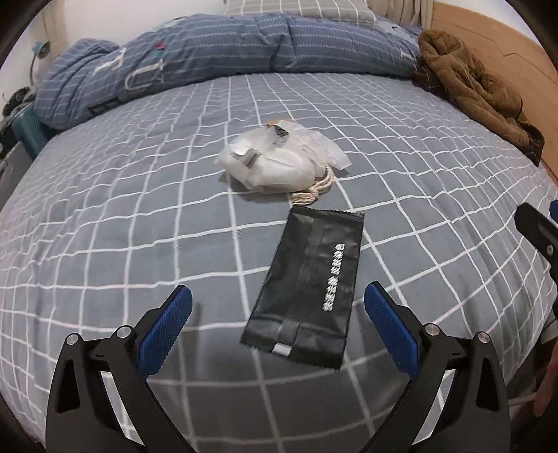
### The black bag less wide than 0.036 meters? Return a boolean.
false

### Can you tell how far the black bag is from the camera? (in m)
0.119 meters

